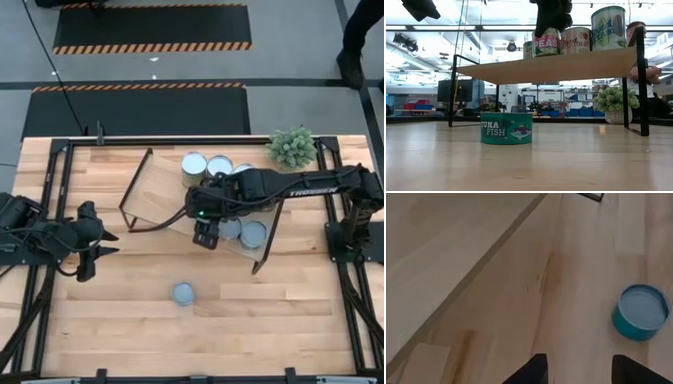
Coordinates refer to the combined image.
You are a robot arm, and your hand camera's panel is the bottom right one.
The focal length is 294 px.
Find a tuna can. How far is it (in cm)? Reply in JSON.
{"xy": [640, 310], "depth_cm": 34.7}
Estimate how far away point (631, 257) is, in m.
0.416
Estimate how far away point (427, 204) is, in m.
0.235
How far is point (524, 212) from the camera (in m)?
0.246
